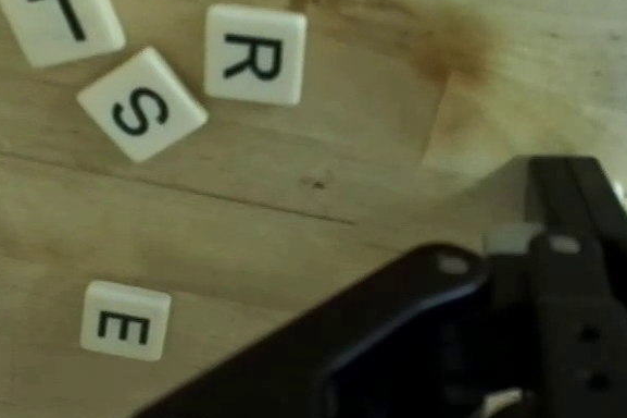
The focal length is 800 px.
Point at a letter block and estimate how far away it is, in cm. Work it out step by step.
Location: (141, 106)
Edges: (113, 71), (172, 143)
Size in pixels = √((172 - 113)² + (143 - 71)²) = 93 px
Actual size ≈ 1.8 cm
Depth = focal length · actual size / size in pixels = 800 · 1.8 / 93 = 15.5 cm
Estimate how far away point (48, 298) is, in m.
0.185
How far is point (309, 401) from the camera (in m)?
0.092
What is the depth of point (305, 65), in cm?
16.0
